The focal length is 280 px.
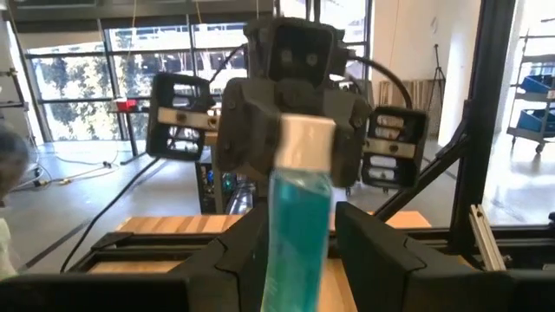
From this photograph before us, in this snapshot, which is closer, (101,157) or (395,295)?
(395,295)

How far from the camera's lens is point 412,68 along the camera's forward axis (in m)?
4.400

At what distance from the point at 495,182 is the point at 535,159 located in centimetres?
116.8

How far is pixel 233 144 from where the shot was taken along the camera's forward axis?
160 mm

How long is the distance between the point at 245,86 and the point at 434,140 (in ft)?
16.464

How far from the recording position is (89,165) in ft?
12.670

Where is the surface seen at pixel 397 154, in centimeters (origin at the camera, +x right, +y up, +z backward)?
(8.2, 0.3, -19.4)

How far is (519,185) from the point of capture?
2.804 metres

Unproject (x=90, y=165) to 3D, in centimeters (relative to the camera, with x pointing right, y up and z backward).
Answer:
(-261.3, -8.8, -385.8)

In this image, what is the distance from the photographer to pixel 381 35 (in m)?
4.269

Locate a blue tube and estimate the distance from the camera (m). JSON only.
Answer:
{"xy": [302, 234], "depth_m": 0.100}

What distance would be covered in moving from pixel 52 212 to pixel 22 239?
46.7cm

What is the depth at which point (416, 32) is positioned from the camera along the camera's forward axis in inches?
166.05

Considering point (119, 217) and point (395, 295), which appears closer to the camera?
point (395, 295)

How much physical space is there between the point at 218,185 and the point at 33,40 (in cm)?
451.7

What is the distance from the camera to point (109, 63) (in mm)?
4291

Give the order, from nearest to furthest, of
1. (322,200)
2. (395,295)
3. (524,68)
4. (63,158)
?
1. (395,295)
2. (322,200)
3. (524,68)
4. (63,158)

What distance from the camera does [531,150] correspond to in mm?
3791
